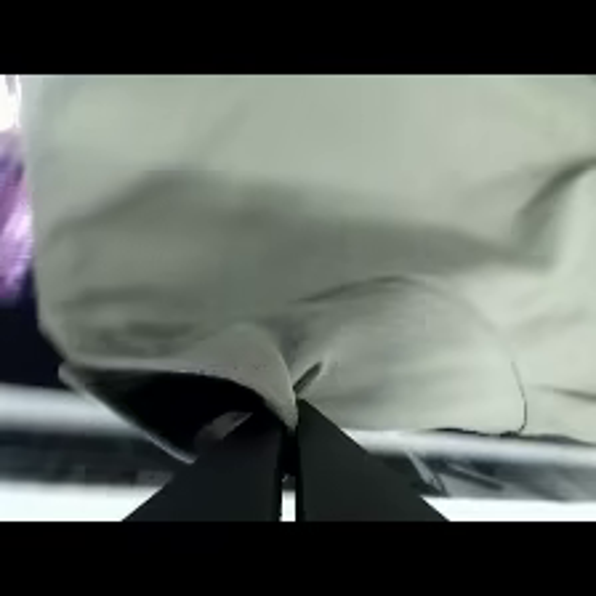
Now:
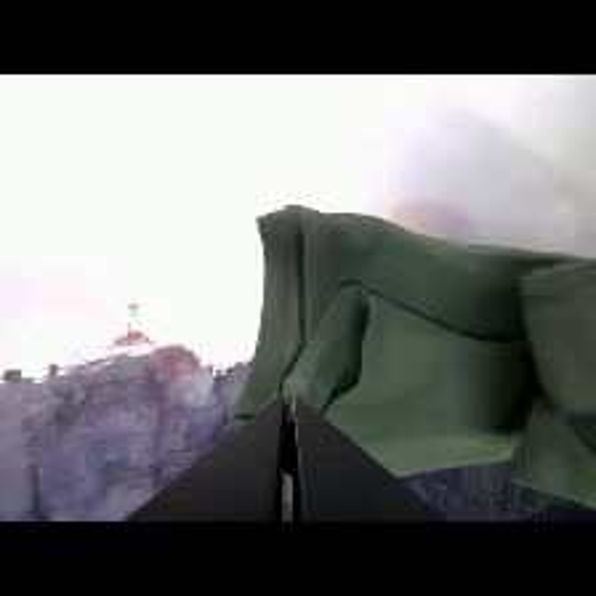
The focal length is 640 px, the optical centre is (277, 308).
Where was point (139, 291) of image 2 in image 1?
out of view
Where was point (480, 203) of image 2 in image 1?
out of view
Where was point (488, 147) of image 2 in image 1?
out of view
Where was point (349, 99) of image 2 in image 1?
out of view
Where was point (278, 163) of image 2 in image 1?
out of view
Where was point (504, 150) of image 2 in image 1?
out of view
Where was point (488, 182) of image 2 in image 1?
out of view
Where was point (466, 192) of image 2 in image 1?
out of view
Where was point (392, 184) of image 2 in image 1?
out of view
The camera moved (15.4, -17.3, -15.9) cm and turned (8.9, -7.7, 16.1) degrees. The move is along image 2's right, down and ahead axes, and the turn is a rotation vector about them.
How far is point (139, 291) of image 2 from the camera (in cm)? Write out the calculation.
In image 1: out of view, so can't triangulate
Depth ≈ 44.6 cm
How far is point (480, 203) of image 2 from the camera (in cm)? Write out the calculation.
In image 1: out of view, so can't triangulate
Depth ≈ 53.8 cm
